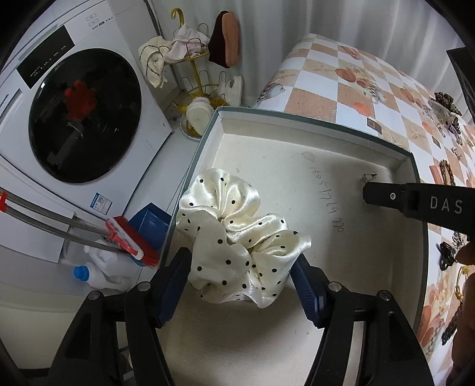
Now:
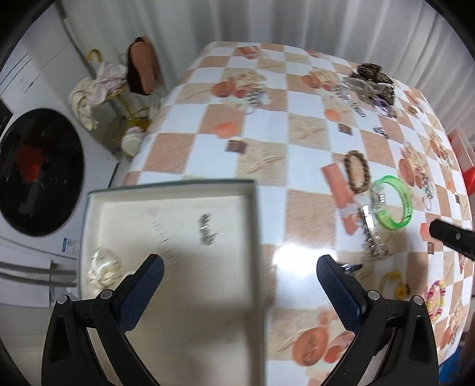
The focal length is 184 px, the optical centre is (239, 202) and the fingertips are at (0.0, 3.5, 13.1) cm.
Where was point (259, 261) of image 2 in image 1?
[413, 229]
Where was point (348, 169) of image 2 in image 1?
[442, 173]
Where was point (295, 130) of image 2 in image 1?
[409, 130]
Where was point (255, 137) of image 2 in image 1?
[385, 124]
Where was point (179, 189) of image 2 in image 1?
[342, 140]
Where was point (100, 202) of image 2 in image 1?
[221, 129]
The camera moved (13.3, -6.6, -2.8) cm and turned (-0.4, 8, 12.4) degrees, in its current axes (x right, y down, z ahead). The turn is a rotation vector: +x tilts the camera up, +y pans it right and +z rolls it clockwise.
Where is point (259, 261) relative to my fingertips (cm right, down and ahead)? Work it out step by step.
Same point in image 1: (413, 229)
Lens distortion: too large to triangulate
Depth by eye ~ 16.8 cm
Right of the camera = (x - centre x) * depth / focal length = (259 - 239) * 16.8 / 184 = 1.8 cm
Down from the camera = (y - centre y) * depth / focal length = (261 - 202) * 16.8 / 184 = 5.4 cm
Offset = (right, down, depth) - fingertips = (1.8, 5.4, 16.8) - (0.0, 3.5, 13.1) = (1.8, 1.9, 3.7) cm
Between the fingers? no
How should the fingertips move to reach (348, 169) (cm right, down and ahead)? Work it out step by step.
Same point in image 1: (442, 173)
Lens distortion: too large to triangulate
Depth by eye ~ 21.6 cm
Right of the camera ~ 14.8 cm
Down from the camera ~ -4.6 cm
Offset = (right, down, depth) - fingertips = (14.8, -4.6, 21.6) - (0.0, 3.5, 13.1) = (14.8, -8.1, 8.5) cm
Between the fingers? no
